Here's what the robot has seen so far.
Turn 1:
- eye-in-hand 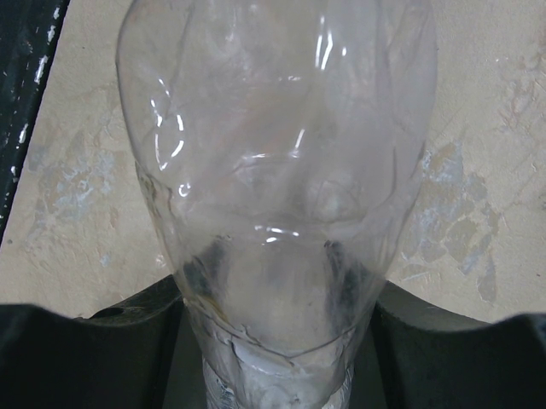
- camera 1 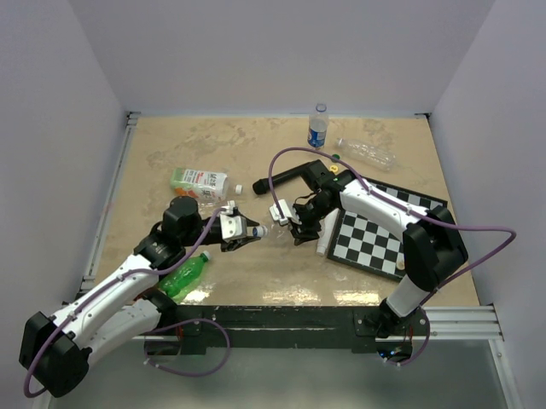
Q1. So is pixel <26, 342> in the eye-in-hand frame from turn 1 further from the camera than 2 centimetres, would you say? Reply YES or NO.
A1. YES

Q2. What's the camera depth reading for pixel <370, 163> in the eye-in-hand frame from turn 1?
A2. 22.5 centimetres

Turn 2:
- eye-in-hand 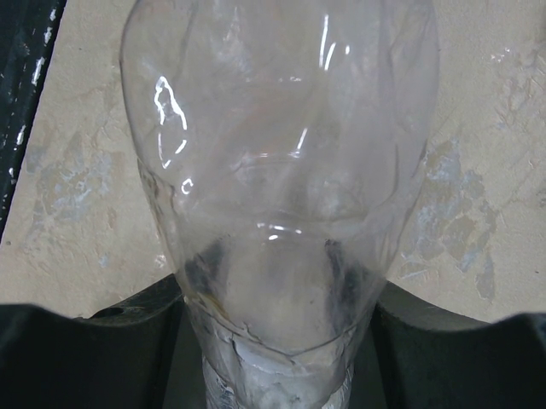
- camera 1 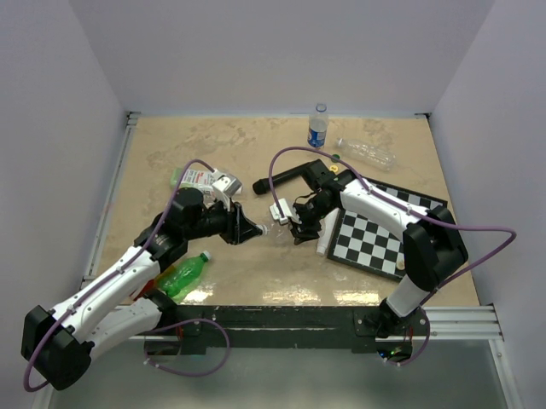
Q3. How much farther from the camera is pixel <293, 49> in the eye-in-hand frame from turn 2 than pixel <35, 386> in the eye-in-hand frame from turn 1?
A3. 18.0 centimetres

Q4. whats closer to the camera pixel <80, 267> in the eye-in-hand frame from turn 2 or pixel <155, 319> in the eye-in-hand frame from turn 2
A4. pixel <155, 319> in the eye-in-hand frame from turn 2

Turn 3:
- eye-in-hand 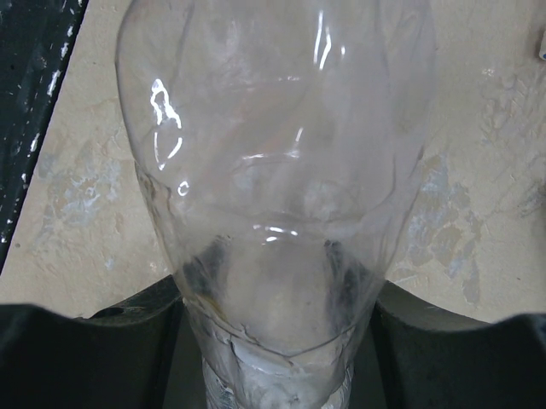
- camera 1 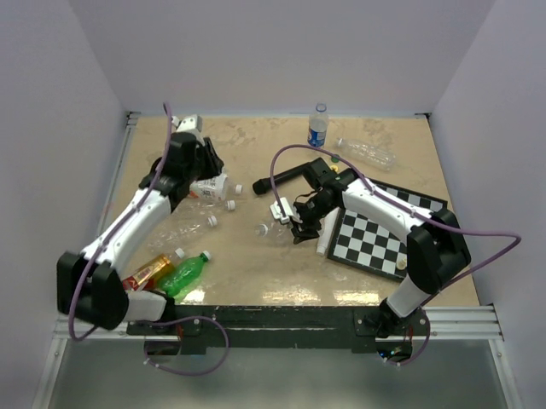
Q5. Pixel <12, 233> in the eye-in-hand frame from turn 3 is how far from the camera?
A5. 23.8 centimetres

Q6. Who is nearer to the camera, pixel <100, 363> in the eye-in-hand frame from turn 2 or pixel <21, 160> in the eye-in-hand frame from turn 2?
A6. pixel <100, 363> in the eye-in-hand frame from turn 2

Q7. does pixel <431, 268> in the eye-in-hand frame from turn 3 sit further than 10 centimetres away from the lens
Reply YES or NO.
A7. YES

